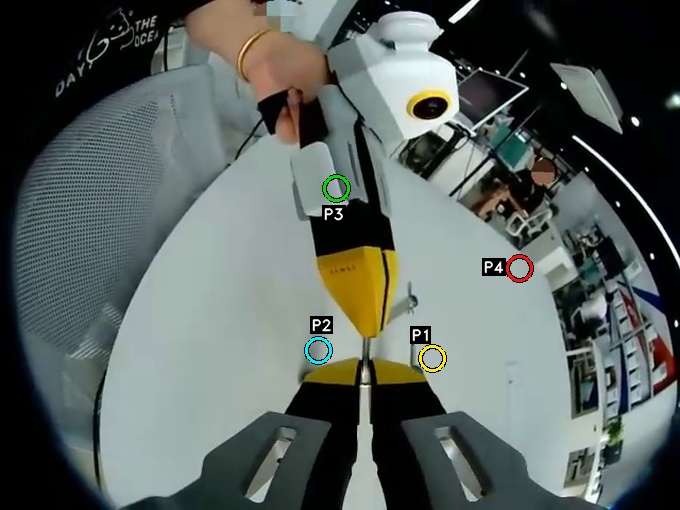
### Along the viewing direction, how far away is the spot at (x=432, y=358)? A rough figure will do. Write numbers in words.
Twenty-seven centimetres.

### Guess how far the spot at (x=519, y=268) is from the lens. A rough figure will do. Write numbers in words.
Fifty-nine centimetres.

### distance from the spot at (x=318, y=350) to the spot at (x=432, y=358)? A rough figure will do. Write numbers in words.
Sixteen centimetres.

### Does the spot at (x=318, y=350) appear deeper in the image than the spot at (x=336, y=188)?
Yes.

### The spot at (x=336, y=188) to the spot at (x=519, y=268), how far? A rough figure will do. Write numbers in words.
Seventy-five centimetres.

